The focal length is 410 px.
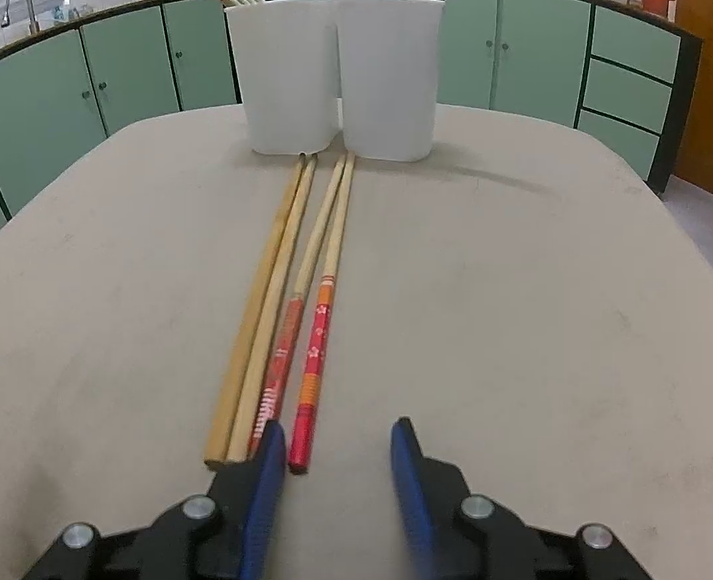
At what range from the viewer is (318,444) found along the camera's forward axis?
4.91 inches

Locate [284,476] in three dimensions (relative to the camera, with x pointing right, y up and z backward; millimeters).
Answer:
(-22, -57, -114)

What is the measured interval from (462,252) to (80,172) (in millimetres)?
369

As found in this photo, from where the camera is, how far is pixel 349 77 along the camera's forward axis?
24.9 cm

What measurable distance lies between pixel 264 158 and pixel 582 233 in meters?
0.23

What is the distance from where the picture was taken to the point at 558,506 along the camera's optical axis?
0.340 ft

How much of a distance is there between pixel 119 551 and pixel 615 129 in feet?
5.93

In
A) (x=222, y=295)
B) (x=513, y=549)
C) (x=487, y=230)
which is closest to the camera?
(x=513, y=549)

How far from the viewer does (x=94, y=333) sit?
0.16 meters

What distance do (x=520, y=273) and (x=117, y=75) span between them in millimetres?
1649

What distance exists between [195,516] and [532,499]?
9.9 cm

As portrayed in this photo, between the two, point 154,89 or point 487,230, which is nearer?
point 487,230

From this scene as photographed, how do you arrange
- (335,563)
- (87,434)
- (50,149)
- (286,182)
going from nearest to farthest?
(335,563), (87,434), (286,182), (50,149)

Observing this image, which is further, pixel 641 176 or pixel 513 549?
pixel 641 176

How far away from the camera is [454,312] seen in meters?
0.17

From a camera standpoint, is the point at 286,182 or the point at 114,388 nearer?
the point at 114,388

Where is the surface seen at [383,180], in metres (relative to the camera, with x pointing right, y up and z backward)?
(0.018, 0.073, -0.262)

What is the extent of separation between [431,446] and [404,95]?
0.22 m

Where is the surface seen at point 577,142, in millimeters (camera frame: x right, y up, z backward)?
(220, 152, -346)

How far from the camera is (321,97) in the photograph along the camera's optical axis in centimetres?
26.7

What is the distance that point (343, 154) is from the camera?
0.29m

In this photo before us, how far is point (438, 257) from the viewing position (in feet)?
0.65

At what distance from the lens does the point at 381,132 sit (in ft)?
0.89
